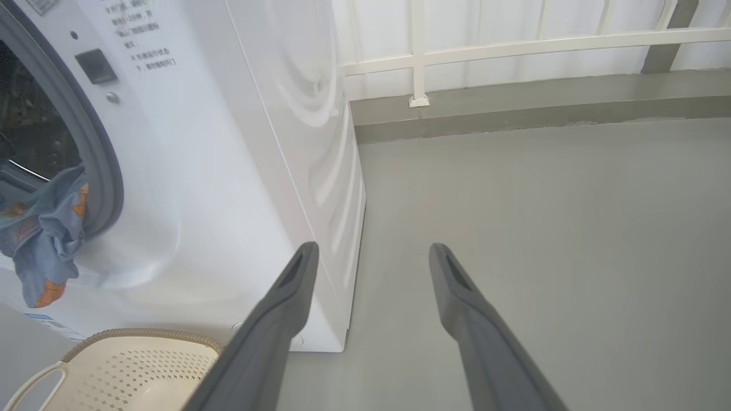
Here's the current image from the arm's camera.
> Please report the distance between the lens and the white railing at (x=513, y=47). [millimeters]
around 933mm
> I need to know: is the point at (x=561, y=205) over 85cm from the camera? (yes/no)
no
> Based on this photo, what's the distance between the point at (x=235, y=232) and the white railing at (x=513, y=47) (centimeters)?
around 110.0cm
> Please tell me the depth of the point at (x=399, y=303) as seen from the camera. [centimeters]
around 54.9cm
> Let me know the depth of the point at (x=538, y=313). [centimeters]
around 48.6cm
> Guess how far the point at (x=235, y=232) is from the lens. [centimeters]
around 27.4cm
